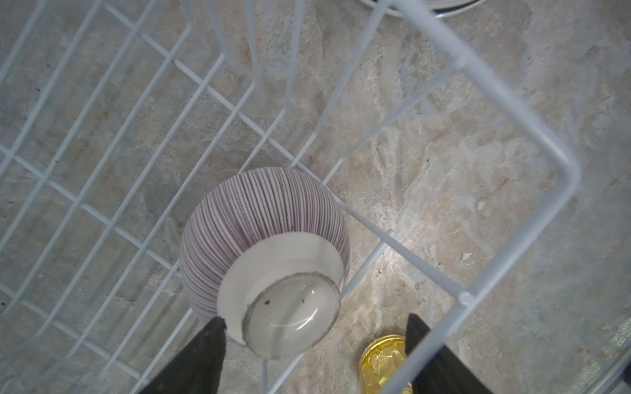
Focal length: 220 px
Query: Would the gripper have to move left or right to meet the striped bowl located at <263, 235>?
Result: left
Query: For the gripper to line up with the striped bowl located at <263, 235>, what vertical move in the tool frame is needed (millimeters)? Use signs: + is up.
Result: 27
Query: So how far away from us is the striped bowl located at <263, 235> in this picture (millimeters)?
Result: 106
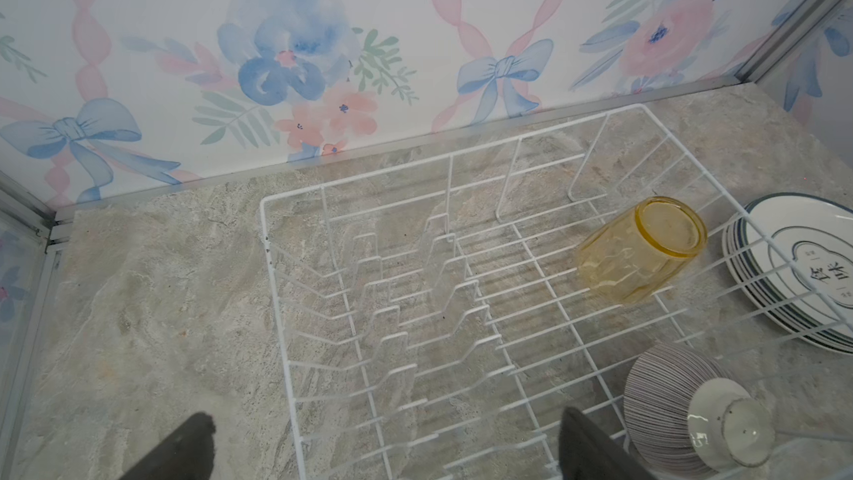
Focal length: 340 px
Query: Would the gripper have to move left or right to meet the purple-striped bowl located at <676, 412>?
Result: right
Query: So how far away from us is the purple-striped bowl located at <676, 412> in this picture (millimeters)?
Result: 284
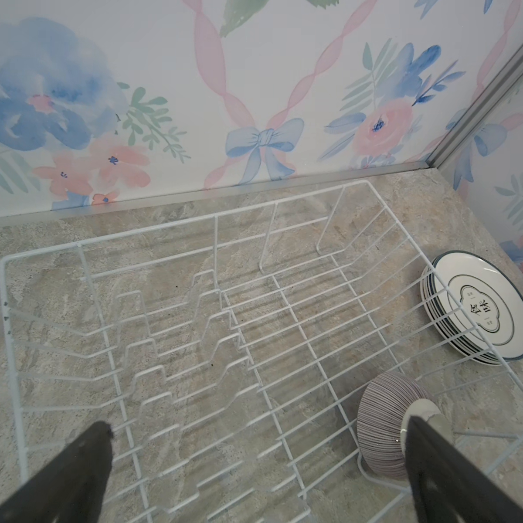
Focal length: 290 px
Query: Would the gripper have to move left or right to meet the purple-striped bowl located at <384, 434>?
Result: right
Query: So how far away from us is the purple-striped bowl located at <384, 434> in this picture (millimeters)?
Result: 312
